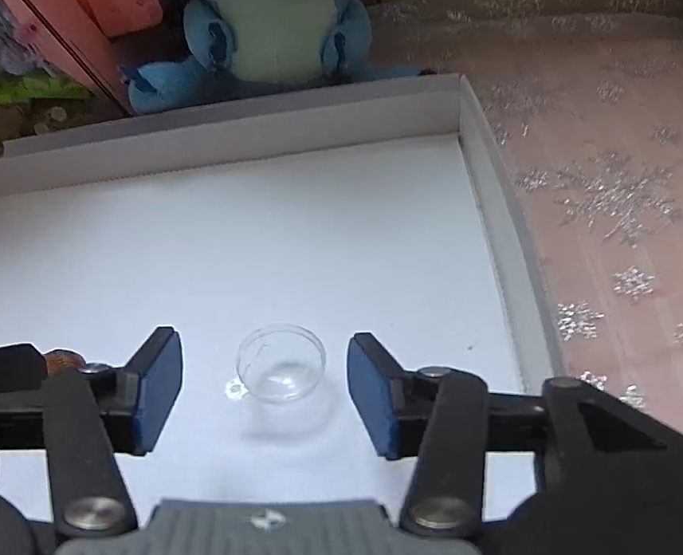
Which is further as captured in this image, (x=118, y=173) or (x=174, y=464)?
(x=118, y=173)

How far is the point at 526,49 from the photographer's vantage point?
12.64 inches

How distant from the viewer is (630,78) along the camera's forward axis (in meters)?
0.30

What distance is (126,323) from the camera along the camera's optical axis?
0.764ft

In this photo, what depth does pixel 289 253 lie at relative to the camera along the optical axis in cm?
24.7

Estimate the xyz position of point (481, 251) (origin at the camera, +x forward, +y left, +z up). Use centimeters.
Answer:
(23.4, -5.6, 0.9)

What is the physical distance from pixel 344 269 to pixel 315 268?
0.01 meters

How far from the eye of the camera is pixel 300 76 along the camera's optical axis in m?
0.28

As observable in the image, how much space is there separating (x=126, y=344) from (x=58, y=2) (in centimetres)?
18.9

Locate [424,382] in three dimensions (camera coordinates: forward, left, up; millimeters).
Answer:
(100, -14, -18)

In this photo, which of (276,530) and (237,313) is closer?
(276,530)

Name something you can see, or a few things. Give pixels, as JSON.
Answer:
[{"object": "small clear glass dish", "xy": [281, 361]}]

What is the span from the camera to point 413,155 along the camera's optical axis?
0.907ft

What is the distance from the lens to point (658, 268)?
0.707 feet

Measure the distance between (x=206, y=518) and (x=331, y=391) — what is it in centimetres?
14.6

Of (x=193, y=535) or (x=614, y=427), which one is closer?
(x=193, y=535)

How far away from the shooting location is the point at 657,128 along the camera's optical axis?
10.55 inches

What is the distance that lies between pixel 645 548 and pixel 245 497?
148 mm
